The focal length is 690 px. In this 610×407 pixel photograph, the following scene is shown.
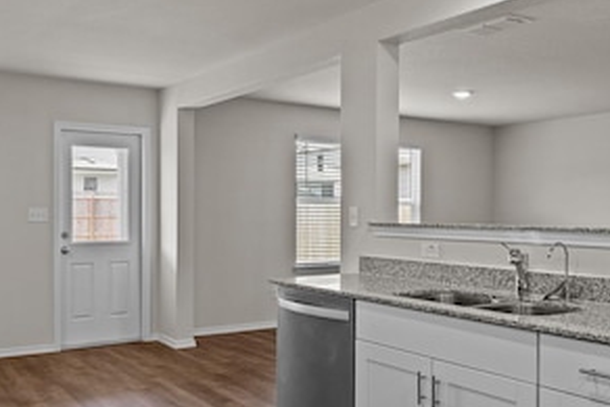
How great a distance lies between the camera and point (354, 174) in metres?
3.94

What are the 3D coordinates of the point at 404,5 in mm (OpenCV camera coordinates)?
(520, -1050, 3689)

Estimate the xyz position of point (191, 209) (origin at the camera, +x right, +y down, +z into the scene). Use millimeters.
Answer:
(-1054, 58, 6342)

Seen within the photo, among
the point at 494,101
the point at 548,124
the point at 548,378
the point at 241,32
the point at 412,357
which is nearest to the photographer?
the point at 548,378

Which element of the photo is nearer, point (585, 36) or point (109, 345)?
point (585, 36)

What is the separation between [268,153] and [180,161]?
130cm

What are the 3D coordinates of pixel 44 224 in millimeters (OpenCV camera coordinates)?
(-2287, 183, 5995)

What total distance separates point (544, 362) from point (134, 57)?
3.95 metres

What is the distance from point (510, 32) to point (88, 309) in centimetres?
424

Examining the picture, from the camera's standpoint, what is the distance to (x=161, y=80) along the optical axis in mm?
6137

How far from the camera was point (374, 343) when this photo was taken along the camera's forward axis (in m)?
3.03

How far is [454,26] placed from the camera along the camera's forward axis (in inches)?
139

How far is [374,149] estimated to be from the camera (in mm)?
3807

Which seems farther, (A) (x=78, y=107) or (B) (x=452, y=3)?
(A) (x=78, y=107)

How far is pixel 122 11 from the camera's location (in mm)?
4073

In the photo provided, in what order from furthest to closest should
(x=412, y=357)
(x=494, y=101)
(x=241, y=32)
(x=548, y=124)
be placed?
(x=548, y=124), (x=494, y=101), (x=241, y=32), (x=412, y=357)

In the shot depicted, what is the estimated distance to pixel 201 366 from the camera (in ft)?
18.2

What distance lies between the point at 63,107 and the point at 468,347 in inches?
184

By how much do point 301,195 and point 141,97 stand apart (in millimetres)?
2086

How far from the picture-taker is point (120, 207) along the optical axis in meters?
6.45

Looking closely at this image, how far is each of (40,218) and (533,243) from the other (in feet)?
14.4

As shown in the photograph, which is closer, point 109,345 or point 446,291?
point 446,291

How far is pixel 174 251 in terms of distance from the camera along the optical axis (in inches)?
248
